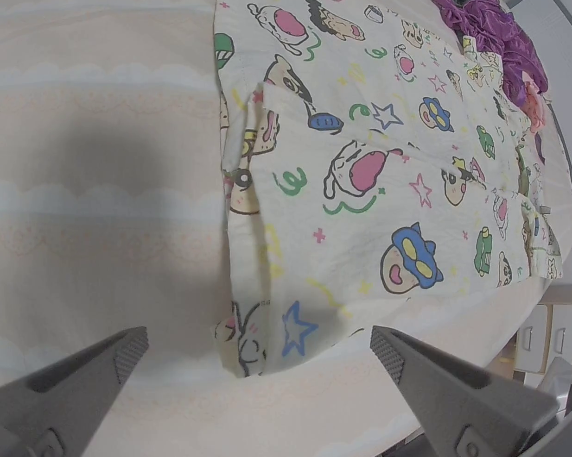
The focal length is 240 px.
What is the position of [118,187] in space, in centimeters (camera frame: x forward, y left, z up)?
(9.9, 8.1, 1.9)

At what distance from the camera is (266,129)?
0.114 m

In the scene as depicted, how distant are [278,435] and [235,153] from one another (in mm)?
158

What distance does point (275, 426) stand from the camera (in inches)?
4.39

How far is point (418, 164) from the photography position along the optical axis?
0.549ft

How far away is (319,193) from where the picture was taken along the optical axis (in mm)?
125

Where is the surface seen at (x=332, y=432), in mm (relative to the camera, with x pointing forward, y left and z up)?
(124, -32, -127)

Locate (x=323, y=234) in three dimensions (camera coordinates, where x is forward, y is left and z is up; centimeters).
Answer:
(12.3, -1.9, -0.3)

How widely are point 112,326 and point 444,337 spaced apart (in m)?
0.228

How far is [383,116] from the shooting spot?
0.170m

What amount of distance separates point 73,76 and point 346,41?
0.209 m

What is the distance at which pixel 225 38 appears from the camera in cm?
12.9

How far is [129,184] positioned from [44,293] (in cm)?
6.8

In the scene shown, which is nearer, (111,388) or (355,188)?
(111,388)

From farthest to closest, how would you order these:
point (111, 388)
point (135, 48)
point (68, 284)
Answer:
point (135, 48) > point (68, 284) > point (111, 388)

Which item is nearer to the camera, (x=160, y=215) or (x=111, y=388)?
(x=111, y=388)

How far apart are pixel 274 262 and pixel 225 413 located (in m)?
0.083

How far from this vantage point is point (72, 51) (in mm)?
90

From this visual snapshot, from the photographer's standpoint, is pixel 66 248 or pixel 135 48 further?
pixel 135 48

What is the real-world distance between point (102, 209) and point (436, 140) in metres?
0.262

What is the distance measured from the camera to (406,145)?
16.9 cm

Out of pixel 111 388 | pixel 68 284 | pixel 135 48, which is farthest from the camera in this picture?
pixel 135 48

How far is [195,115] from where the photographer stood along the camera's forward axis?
0.390 ft
